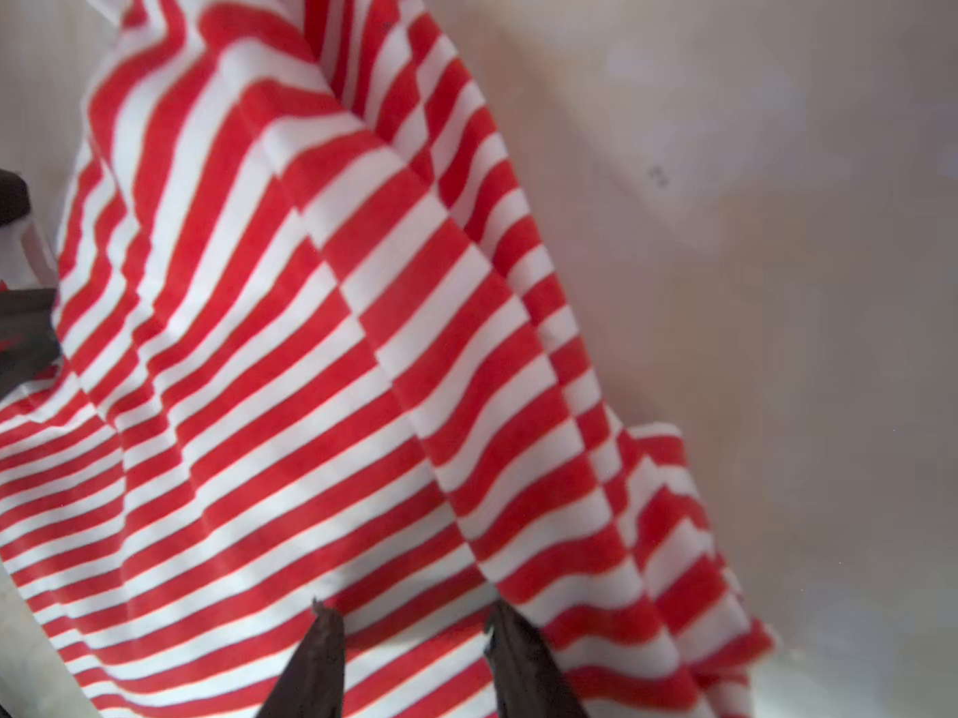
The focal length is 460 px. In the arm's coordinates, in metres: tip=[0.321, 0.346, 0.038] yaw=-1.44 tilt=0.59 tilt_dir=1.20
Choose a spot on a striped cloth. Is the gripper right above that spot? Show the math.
Striped cloth: at (319, 416)
Where the gripper would land: (424, 617)
Error right in the picture ≈ -0.026 m
Error up in the picture ≈ 0.039 m
Picture right, in the arm's axes = (cos(yaw), sin(yaw)) = (cos(-1.44), sin(-1.44)) = (0.130, -0.991)
Picture up, in the arm's axes = (-sin(yaw), cos(yaw)) = (0.991, 0.130)
Move = error right × picture right + error up × picture up = -0.026 × (0.130, -0.991) + 0.039 × (0.991, 0.130) = (0.035, 0.031) m
New position = tip + move = (0.321, 0.346) + (0.035, 0.031) = (0.356, 0.377) m
Distance to move = √(0.035² + 0.031²) = 0.047 m
Lined up (within 0.02 m)? 0.047 ≥ 0.02, so no
